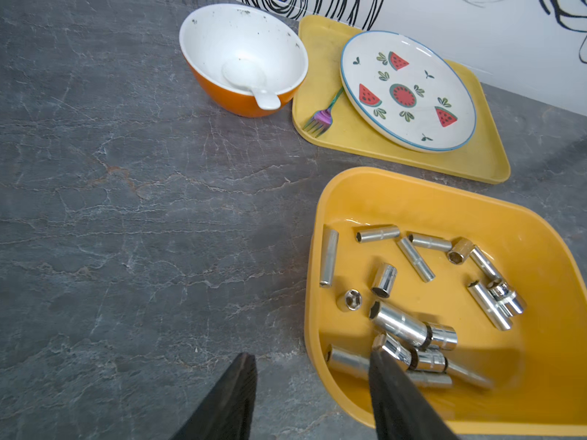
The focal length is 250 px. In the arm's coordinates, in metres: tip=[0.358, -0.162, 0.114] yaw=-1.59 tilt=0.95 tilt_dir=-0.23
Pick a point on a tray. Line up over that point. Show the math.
Tray: at (547, 364)
Spot straight below the gripper: (273, 356)
Gap right in the image ≈ 0.245 m
Gap up in the image ≈ -0.007 m
Image right, in the arm's axes = (cos(yaw), sin(yaw)) = (cos(-1.59), sin(-1.59)) = (-0.019, -1.000)
Image up, in the arm's axes = (-sin(yaw), cos(yaw)) = (1.000, -0.019)
Move = gap right · image right + gap up · image up = 0.245 · (-0.019, -1.000) + (-0.007) · (1.000, -0.019) = (-0.012, -0.245) m
New position = tip + move = (0.358, -0.162) + (-0.012, -0.245) = (0.346, -0.407) m
Length of the move = √((-0.012)² + (-0.245)²) = 0.245 m
Lined up before moving (within 0.02 m)? 0.245 ≥ 0.02, so no
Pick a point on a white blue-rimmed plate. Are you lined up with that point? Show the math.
White blue-rimmed plate: at (406, 90)
Spot straight below the gripper: (273, 356)
Gap right in the image ≈ 0.166 m
Gap up in the image ≈ 0.315 m
Image right, in the arm's axes = (cos(yaw), sin(yaw)) = (cos(-1.59), sin(-1.59)) = (-0.019, -1.000)
Image up, in the arm's axes = (-sin(yaw), cos(yaw)) = (1.000, -0.019)
Move = gap right · image right + gap up · image up = 0.166 · (-0.019, -1.000) + 0.315 · (1.000, -0.019) = (0.312, -0.172) m
New position = tip + move = (0.358, -0.162) + (0.312, -0.172) = (0.670, -0.334) m
Length of the move = √(0.312² + (-0.172)²) = 0.356 m
Lined up (within 0.02 m)? 0.356 ≥ 0.02, so no
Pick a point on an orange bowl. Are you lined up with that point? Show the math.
Orange bowl: at (225, 32)
Spot straight below the gripper: (273, 356)
Gap right in the image ≈ -0.074 m
Gap up in the image ≈ 0.284 m
Image right, in the arm's axes = (cos(yaw), sin(yaw)) = (cos(-1.59), sin(-1.59)) = (-0.019, -1.000)
Image up, in the arm's axes = (-sin(yaw), cos(yaw)) = (1.000, -0.019)
Move = gap right · image right + gap up · image up = -0.074 · (-0.019, -1.000) + 0.284 · (1.000, -0.019) = (0.285, 0.069) m
New position = tip + move = (0.358, -0.162) + (0.285, 0.069) = (0.643, -0.093) m
Length of the move = √(0.285² + 0.069²) = 0.293 m
Lined up (within 0.02 m)? 0.293 ≥ 0.02, so no
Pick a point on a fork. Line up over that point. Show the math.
Fork: at (320, 123)
Spot straight below the gripper: (273, 356)
Gap right in the image ≈ 0.039 m
Gap up in the image ≈ 0.226 m
Image right, in the arm's axes = (cos(yaw), sin(yaw)) = (cos(-1.59), sin(-1.59)) = (-0.019, -1.000)
Image up, in the arm's axes = (-sin(yaw), cos(yaw)) = (1.000, -0.019)
Move = gap right · image right + gap up · image up = 0.039 · (-0.019, -1.000) + 0.226 · (1.000, -0.019) = (0.225, -0.043) m
New position = tip + move = (0.358, -0.162) + (0.225, -0.043) = (0.583, -0.205) m
Length of the move = √(0.225² + (-0.043)²) = 0.229 m
Lined up before moving (within 0.02 m)? 0.229 ≥ 0.02, so no
